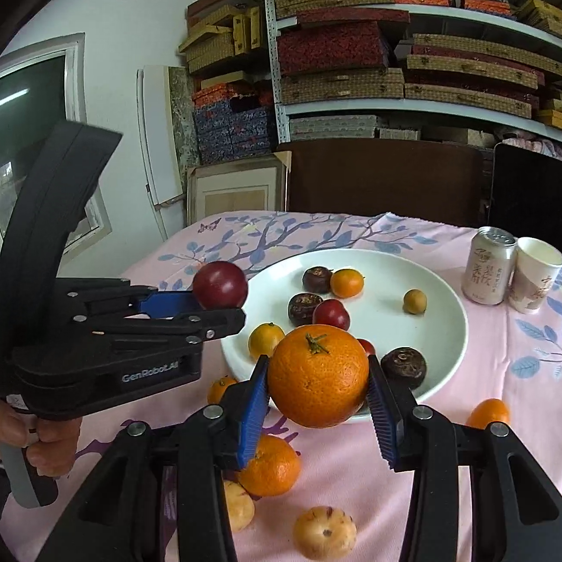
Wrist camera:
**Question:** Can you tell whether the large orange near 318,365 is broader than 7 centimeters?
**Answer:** no

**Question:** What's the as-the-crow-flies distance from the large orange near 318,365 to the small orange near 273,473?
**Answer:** about 10.1 centimeters

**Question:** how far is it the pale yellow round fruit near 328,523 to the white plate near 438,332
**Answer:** about 21.0 centimeters

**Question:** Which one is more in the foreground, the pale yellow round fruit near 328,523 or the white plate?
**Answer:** the pale yellow round fruit

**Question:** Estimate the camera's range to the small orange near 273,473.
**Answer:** about 14.2 centimeters

